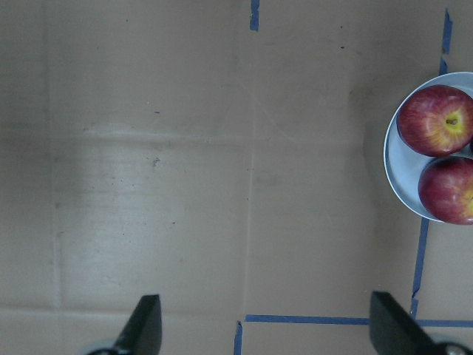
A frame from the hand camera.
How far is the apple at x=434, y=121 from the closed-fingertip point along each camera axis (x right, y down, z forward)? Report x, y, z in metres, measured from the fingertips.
(0.195, -0.118, 0.200)
